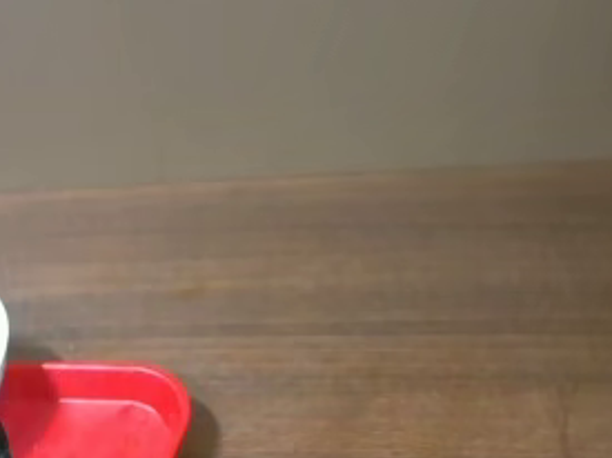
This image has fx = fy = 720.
how about the point at (564, 212), is it farther than 1000 mm from the camera
Reply YES or NO. NO
how about the point at (161, 405), is it farther than 690 mm from the camera
Reply YES or NO. NO
how about the point at (181, 47), is it farther than 300 mm from the camera
Reply YES or NO. YES
how about the point at (319, 203), is it farther than 270 mm from the camera
Reply YES or NO. YES
how about the point at (272, 407), is it farther than 900 mm from the camera
Reply YES or NO. NO
how about the point at (116, 12), is it farther than 400 mm from the camera
Reply YES or NO. YES
